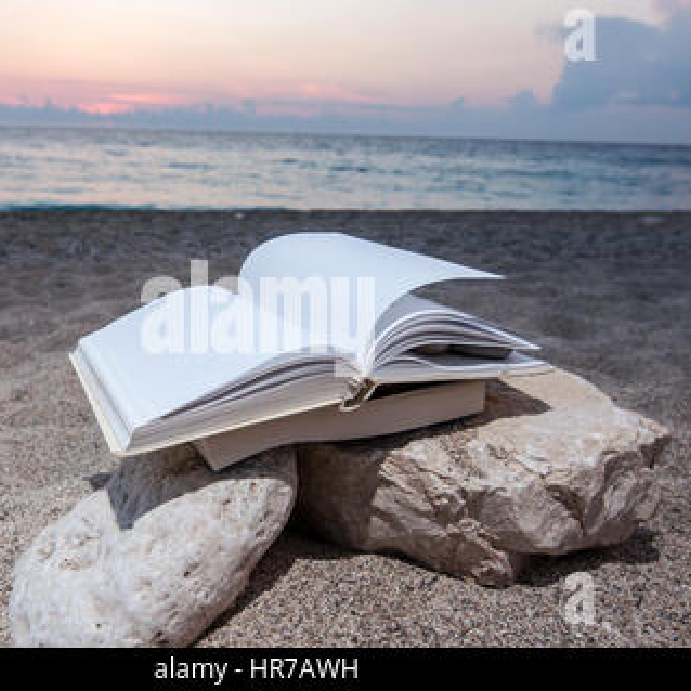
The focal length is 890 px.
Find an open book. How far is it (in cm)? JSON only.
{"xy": [284, 341], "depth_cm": 49.9}
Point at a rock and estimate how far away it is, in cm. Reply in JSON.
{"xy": [492, 479], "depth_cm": 52.6}
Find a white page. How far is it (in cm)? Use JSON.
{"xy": [351, 274], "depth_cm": 55.0}
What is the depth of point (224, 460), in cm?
50.2
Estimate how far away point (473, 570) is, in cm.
54.4
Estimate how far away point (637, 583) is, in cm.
55.9
